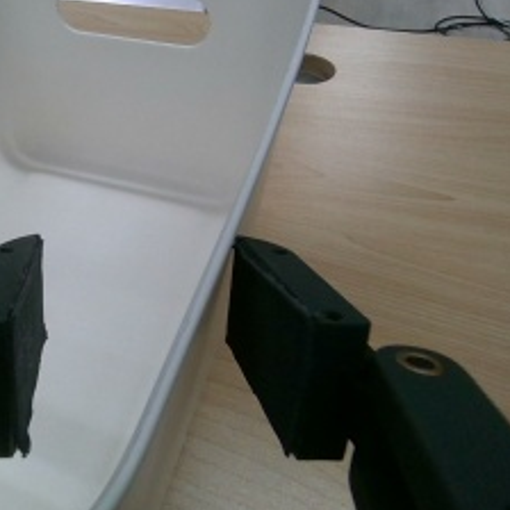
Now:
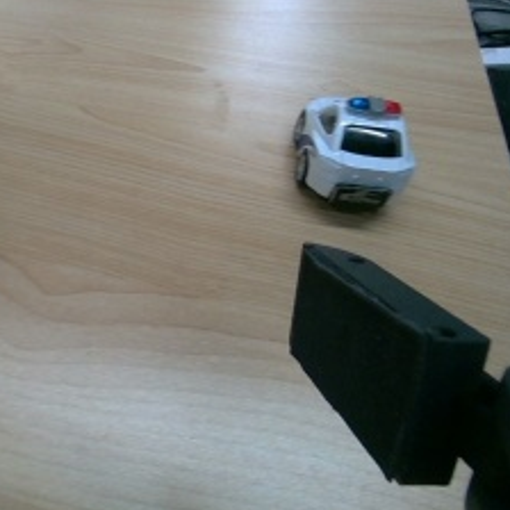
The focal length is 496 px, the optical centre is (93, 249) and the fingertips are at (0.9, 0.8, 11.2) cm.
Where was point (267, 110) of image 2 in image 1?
out of view
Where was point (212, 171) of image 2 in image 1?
[502, 309]
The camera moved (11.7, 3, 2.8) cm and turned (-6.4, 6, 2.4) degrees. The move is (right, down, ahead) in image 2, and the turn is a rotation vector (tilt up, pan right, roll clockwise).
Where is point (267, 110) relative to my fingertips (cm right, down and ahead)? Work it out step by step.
Match in image 1: out of view, so can't triangulate
Depth ≈ 25.7 cm
Right of the camera = (x − centre x) × depth / focal length = (267 − 93) × 25.7 / 496 = 9.0 cm
Down from the camera = (y − centre y) × depth / focal length = (110 − 249) × 25.7 / 496 = -7.2 cm
From the fingertips = (right, down, depth) − fingertips = (9.0, -7.2, 25.7) − (0.9, 0.8, 11.2) = (8.1, -8.0, 14.5) cm
Between the fingers? no
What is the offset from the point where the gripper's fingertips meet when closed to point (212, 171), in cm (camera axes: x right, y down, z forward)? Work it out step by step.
Match in image 1: (502, 309)
Lens distortion: small
Corrected for the turn = (502, 309) rotated by (6.4, -6, -2.4) degrees = (420, 236)
Parallax in x = 420 − 212 = 208 px
Pixels from centre = 420 − 93 = 327 px
Depth = (focal length × move right − pixels from centre × move ahead) / parallax = (496 × 11.7 − 327 × 2.8) / 208 = (5803.2 − 915.6) / 208 = 4887.6 / 208 = 23.5 cm
Right of the camera = (x − centre x) × depth / focal length = (212 − 93) × 23.5 / 496 = 5.6 cm
Down from the camera = (y − centre y) × depth / focal length = (171 − 249) × 23.5 / 496 = -3.7 cm
From the fingertips = (right, down, depth) − fingertips = (5.6, -3.7, 23.5) − (0.9, 0.8, 11.2) = (4.7, -4.5, 12.3) cm
Between the fingers? no
